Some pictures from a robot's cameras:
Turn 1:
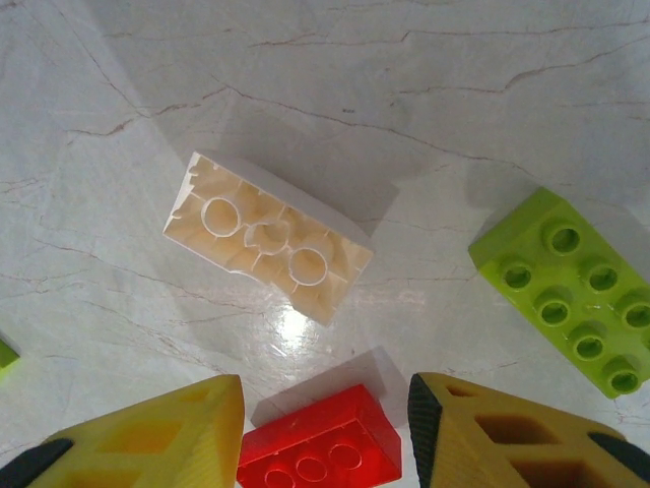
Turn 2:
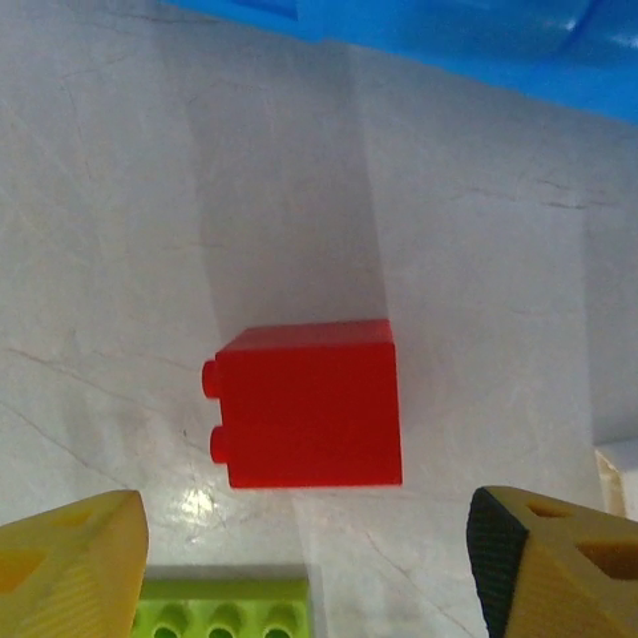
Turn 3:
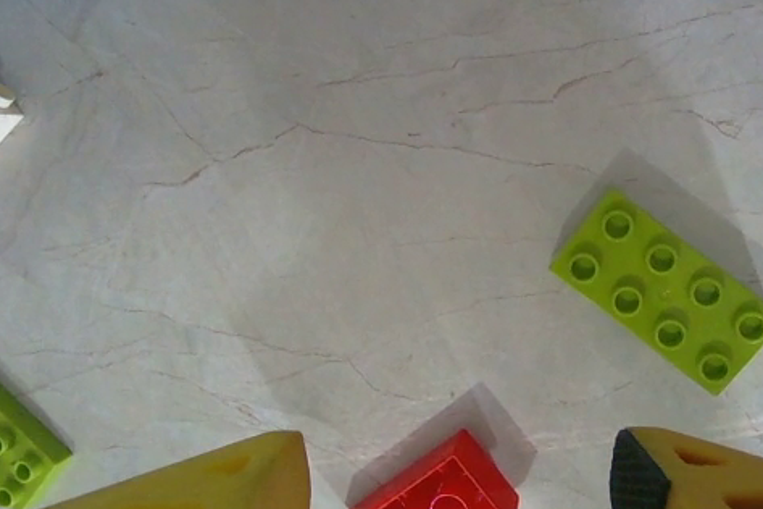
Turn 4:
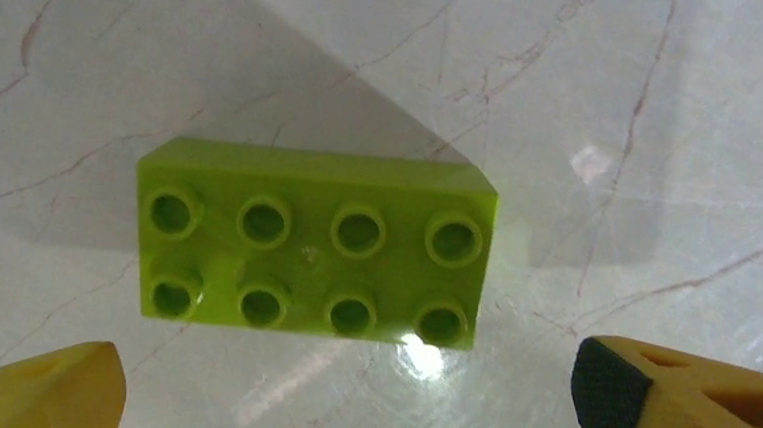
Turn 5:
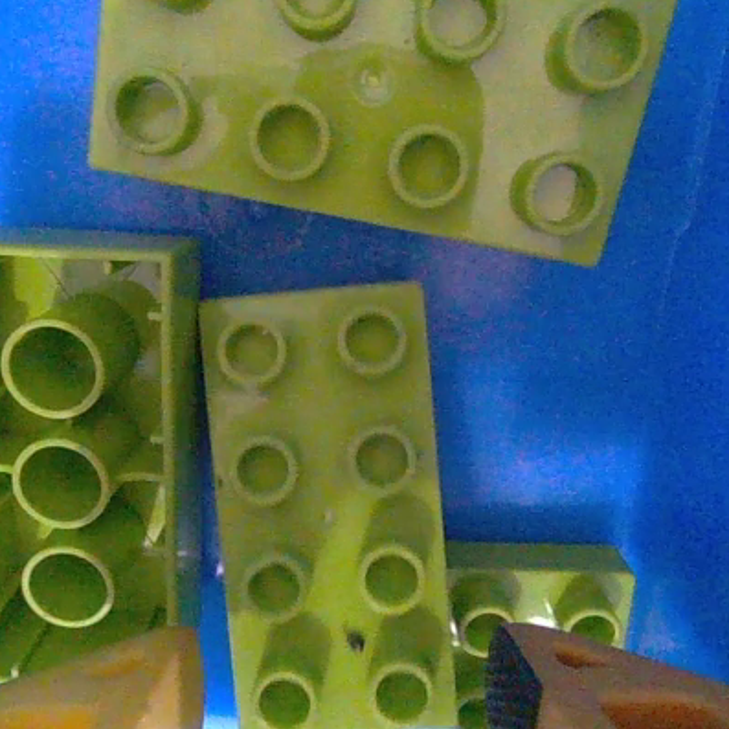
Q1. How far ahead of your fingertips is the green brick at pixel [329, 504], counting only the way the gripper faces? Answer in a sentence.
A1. Measured along the approach axis, the fingertips are short of the green brick at pixel [329, 504] by 0.021 m.

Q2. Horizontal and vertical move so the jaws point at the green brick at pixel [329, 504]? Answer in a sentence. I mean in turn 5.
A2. The planar move that aligns the end effector with the green brick at pixel [329, 504] is 0.002 m to the left and 0.011 m up.

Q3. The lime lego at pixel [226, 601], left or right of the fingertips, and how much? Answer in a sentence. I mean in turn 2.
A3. The lateral move that lines the hand up with the lime lego at pixel [226, 601] is 0.023 m to the left.

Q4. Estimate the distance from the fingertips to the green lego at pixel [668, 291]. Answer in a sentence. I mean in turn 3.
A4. Measured from the fingertips, the green lego at pixel [668, 291] is 0.116 m away.

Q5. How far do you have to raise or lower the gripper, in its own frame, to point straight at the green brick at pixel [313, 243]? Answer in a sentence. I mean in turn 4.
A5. In the tool frame, the up-or-down offset from the tool line to the green brick at pixel [313, 243] is 0.021 m up.

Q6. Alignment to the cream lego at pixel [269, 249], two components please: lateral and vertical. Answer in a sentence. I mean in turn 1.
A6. The sideways and vertical offset from the gripper's axis to the cream lego at pixel [269, 249] is 0.019 m to the left and 0.012 m up.

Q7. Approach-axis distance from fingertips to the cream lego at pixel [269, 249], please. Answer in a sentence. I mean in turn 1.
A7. The approach-axis offset between the TCP and the cream lego at pixel [269, 249] is 0.053 m.

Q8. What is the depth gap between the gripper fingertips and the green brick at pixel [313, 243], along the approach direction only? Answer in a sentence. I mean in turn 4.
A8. The forward offset of the green brick at pixel [313, 243] from the gripper's fingertips along the approach axis is 0.008 m.

